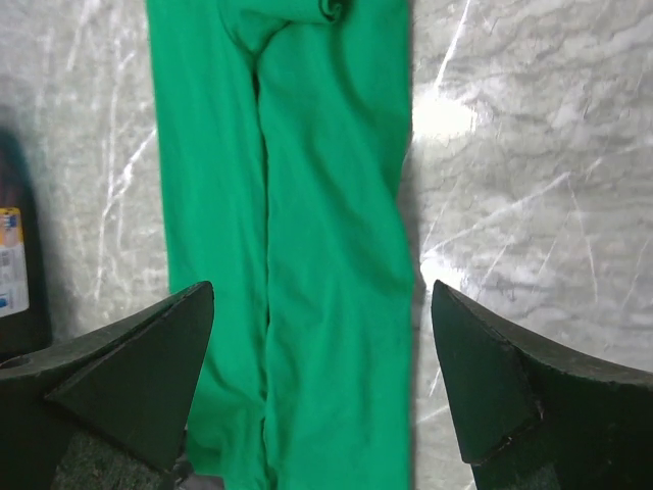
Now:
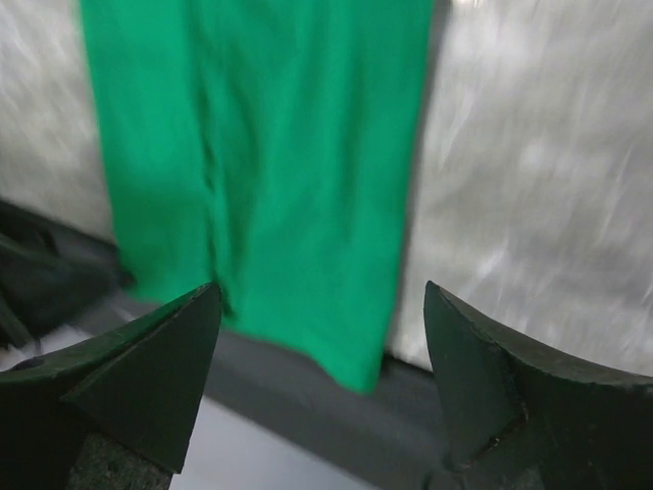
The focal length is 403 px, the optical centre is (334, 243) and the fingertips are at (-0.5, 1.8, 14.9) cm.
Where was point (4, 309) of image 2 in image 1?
out of view
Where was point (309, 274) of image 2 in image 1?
[341, 468]
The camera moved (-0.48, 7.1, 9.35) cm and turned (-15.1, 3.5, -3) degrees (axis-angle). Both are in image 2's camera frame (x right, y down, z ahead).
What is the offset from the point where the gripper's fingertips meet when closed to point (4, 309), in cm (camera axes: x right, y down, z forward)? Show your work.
In image 1: out of view, so can't triangulate
Depth ≈ 26.0 cm
Right of the camera ≈ -21.6 cm
Down from the camera ≈ 4.4 cm
From the fingertips = (right, down, depth) - fingertips = (-21.6, 4.4, 26.0) - (-0.5, 1.8, 14.9) = (-21.1, 2.6, 11.1) cm
Between the fingers? no
